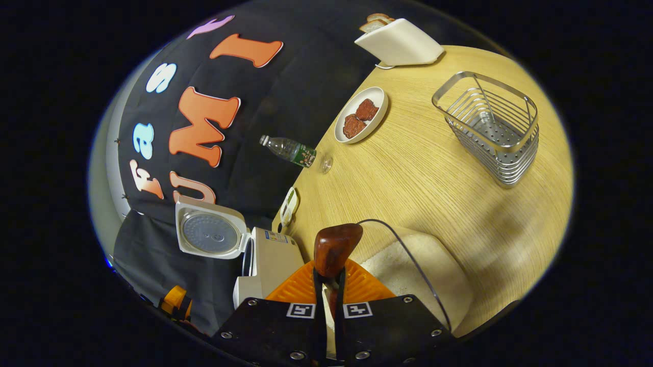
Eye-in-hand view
**Depth estimate for the light wood table located at [433, 168], please. Measure in centimeters.**
20.3 cm

**camera to the surface at [352, 307] distance pls
Measure in centimeters.**
6.0 cm

**Tell me the distance from the viewpoint to the rice tub located at [423, 264]. Measure in centimeters.**
15.0 cm

**is the spoon located at [334, 246] more distant from the lens than the surface at [362, 143]
Write 1 for yes and 0 for no.**
0

